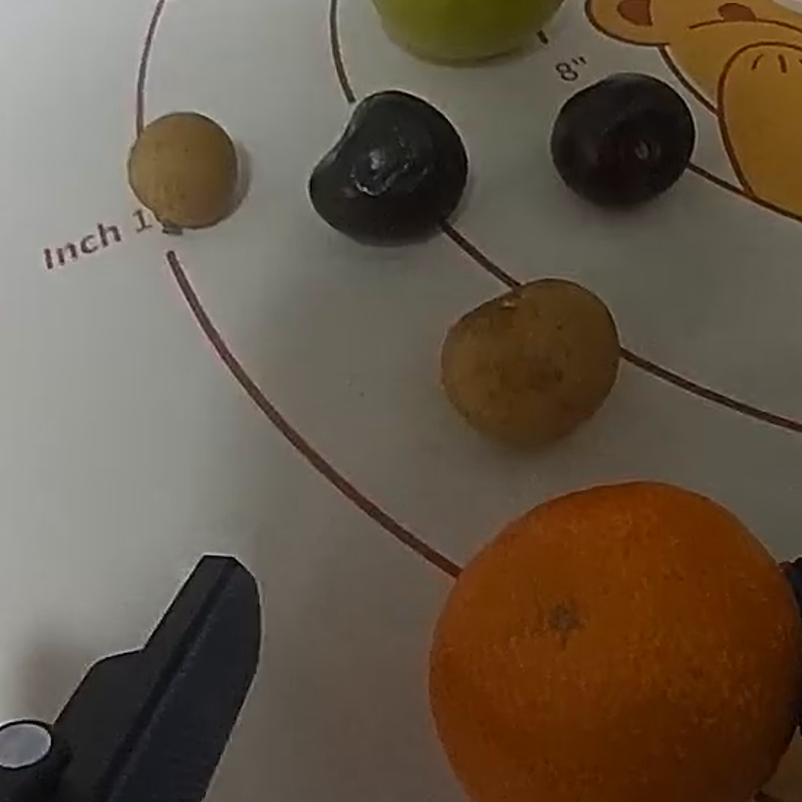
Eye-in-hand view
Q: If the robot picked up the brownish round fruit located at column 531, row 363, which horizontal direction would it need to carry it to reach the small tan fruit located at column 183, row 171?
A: left
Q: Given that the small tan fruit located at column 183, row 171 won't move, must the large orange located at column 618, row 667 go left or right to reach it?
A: left
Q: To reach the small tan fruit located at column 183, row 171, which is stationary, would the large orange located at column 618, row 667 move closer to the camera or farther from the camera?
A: farther
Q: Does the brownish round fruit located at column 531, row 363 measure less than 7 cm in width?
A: yes
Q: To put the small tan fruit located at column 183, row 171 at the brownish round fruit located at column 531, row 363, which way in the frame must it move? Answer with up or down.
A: down
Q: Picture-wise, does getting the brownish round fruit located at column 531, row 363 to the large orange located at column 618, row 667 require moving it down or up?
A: down
